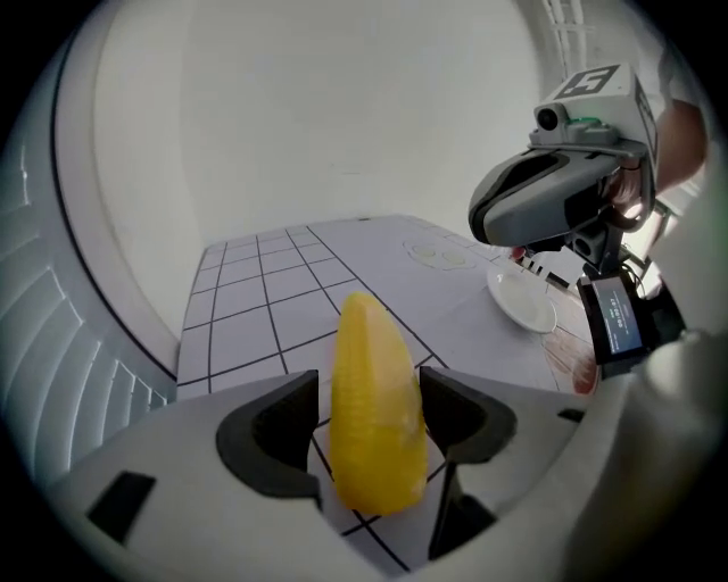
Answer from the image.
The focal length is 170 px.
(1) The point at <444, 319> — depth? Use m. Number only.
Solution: 0.180
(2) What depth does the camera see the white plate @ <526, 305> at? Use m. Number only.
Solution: 0.207
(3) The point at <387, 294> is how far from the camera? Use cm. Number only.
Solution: 20.6
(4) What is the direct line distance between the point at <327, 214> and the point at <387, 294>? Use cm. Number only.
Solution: 30.6
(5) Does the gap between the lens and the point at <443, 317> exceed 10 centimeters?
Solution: Yes
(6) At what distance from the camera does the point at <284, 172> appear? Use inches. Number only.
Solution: 11.8
